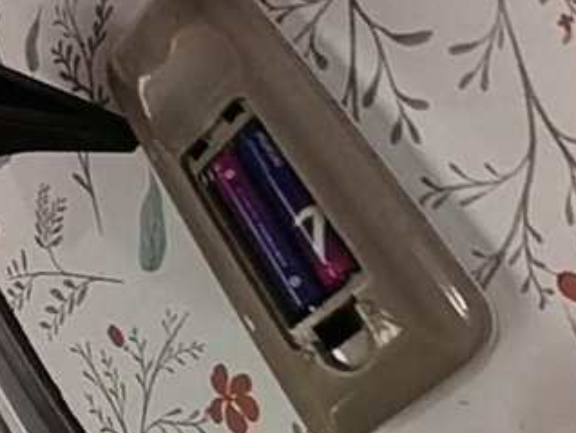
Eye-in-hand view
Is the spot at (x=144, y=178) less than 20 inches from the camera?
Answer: Yes
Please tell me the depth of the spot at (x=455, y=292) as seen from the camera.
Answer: That's 4.6 inches.
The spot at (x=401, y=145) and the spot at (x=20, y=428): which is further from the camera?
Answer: The spot at (x=20, y=428) is the farther one.
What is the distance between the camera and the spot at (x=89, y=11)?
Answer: Maybe 8.4 inches.
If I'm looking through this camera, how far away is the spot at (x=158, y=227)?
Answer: 7.2 inches from the camera.
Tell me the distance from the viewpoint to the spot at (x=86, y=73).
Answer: Roughly 8.3 inches.
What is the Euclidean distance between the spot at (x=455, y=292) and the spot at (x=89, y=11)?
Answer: It comes to 6.7 inches.
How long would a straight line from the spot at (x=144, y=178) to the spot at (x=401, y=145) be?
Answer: Straight line: 3.3 inches.
